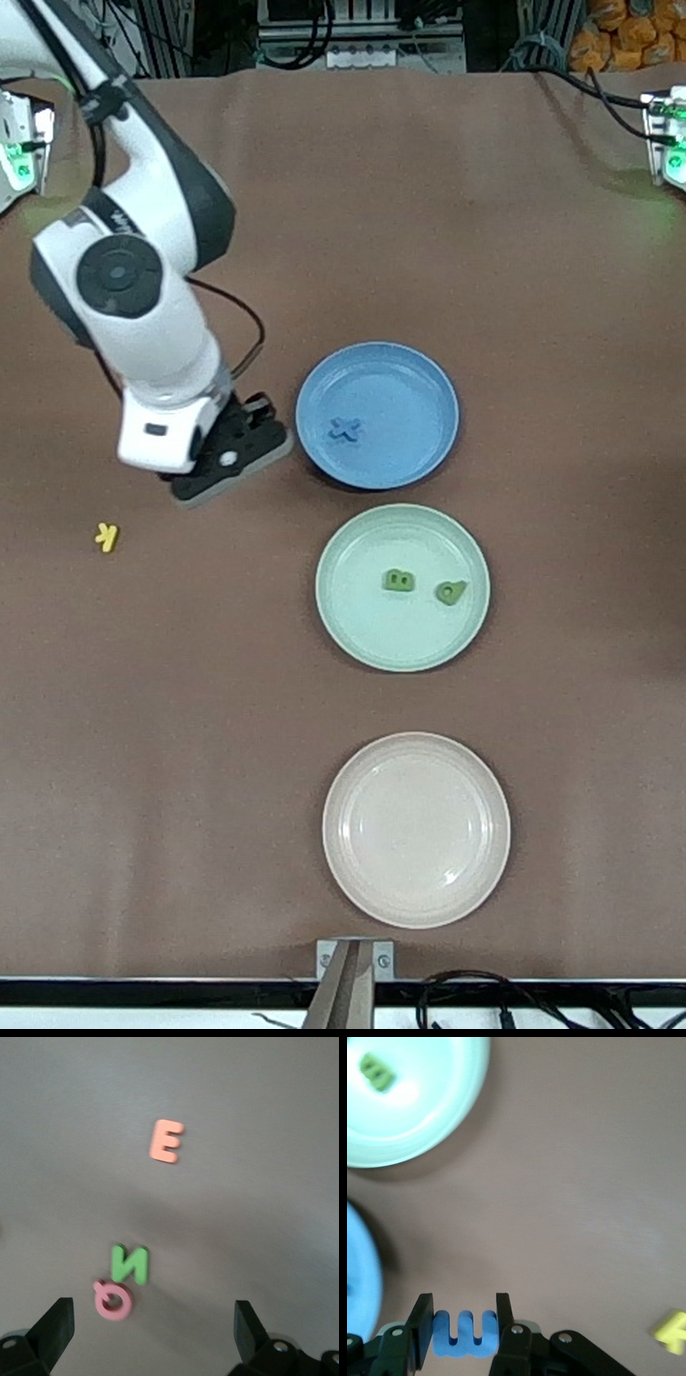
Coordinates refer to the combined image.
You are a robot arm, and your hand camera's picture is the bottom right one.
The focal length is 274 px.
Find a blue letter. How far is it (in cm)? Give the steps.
Location: (464, 1333)
Opposite edges: (465, 1310), (465, 1355)
Size in the image = 1355 − 1310 = 45 px
Actual size ≈ 2.3 cm
Distance = focal length × actual size ÷ size in the image = 274 × 2.3 ÷ 45 = 14.0 cm
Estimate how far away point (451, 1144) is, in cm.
25.6
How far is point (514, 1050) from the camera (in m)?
0.249
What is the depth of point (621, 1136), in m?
0.243
